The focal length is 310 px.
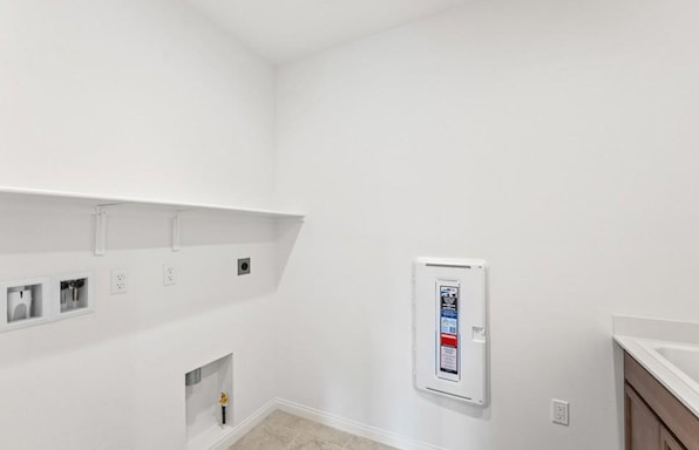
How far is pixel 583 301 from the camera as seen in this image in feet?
4.98

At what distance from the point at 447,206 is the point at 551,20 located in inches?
42.5

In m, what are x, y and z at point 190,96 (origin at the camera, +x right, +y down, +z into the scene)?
(-0.92, -0.75, 1.83)

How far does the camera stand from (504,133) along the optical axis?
169cm

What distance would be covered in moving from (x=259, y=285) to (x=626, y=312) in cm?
210

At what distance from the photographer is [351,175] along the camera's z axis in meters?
2.13

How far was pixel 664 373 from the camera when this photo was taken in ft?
3.58

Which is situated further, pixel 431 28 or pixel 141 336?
pixel 431 28

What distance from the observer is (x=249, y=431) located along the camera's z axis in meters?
2.10

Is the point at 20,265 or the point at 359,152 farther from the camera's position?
the point at 359,152

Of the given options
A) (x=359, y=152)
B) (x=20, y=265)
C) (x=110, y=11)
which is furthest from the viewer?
(x=359, y=152)

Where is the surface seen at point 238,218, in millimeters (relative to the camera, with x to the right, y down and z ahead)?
(-742, -42, 2106)

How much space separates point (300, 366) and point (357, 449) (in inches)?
25.5

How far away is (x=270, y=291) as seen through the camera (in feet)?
7.72

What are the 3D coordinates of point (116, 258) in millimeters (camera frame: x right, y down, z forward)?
(-1068, 154, 1444)

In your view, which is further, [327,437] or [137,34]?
[327,437]

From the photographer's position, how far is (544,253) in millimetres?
1596

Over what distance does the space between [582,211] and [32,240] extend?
236 centimetres

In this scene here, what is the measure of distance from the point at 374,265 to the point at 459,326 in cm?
62

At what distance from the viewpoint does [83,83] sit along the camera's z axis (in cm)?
136

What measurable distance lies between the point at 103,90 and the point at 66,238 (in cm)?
68

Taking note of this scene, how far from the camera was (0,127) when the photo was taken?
1.14m

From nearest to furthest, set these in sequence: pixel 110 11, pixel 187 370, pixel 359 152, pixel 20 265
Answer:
pixel 20 265, pixel 110 11, pixel 187 370, pixel 359 152
